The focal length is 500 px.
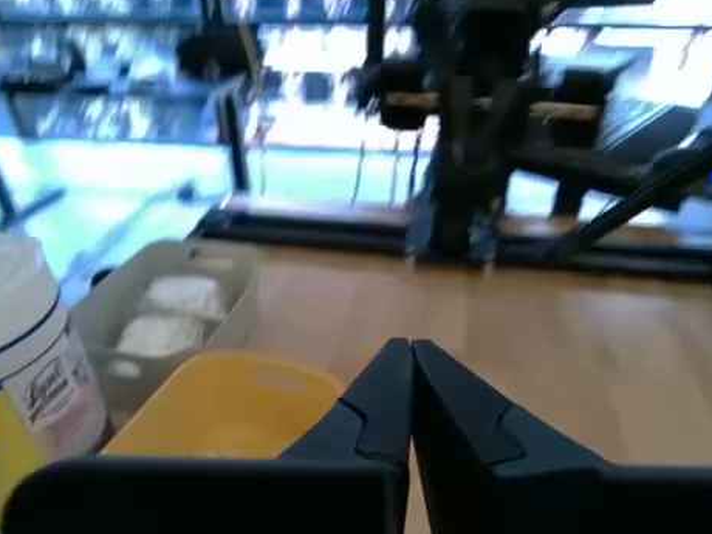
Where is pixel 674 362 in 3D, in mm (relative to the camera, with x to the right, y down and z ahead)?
(342, 103, 529)

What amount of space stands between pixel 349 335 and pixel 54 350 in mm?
318

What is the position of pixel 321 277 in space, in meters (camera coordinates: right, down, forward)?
(-0.047, 0.015, 0.671)

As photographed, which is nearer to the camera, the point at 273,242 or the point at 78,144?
the point at 273,242

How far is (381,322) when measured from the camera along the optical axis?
0.591m

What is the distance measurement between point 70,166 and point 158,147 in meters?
0.596

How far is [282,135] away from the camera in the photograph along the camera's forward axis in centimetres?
335.4

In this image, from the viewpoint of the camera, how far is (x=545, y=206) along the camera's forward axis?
2.956 feet

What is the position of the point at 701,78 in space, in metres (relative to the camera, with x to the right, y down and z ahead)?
(2.146, -1.171, 3.064)

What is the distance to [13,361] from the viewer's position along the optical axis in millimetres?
283

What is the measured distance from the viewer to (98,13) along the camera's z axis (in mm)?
3204

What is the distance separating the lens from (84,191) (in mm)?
3072

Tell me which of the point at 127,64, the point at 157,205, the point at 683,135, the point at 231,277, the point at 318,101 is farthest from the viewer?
the point at 318,101

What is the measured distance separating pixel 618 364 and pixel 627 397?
4.8 centimetres

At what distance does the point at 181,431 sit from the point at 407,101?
33.9cm

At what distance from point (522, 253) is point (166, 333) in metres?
0.465

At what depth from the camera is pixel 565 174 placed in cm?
87.5

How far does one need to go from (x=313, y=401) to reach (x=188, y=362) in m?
0.109

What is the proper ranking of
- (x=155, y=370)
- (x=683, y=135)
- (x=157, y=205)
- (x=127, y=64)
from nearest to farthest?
(x=155, y=370), (x=683, y=135), (x=127, y=64), (x=157, y=205)

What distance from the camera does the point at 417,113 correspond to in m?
0.446

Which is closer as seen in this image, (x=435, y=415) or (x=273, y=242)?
(x=435, y=415)

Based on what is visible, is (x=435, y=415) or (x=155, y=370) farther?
(x=155, y=370)

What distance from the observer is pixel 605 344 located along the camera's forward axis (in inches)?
21.82
